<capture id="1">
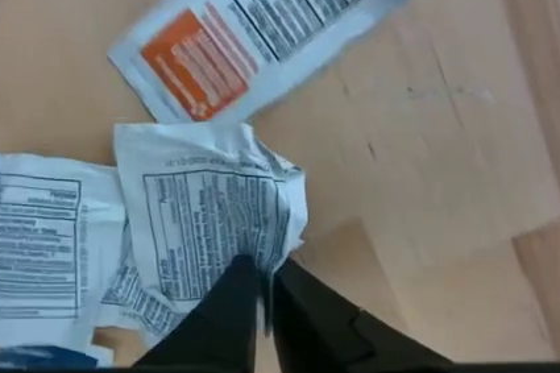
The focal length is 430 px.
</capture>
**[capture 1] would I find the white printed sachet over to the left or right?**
Left.

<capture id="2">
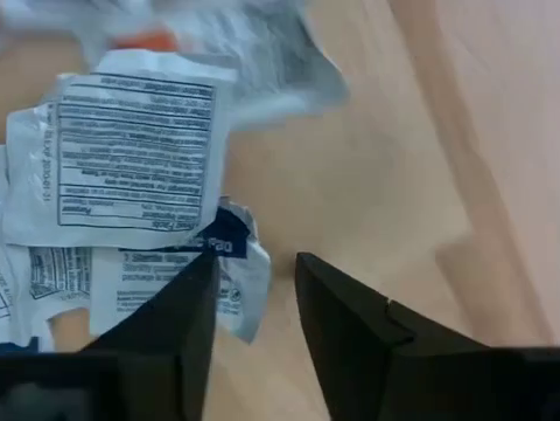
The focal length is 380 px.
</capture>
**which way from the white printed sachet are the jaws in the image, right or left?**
Right.

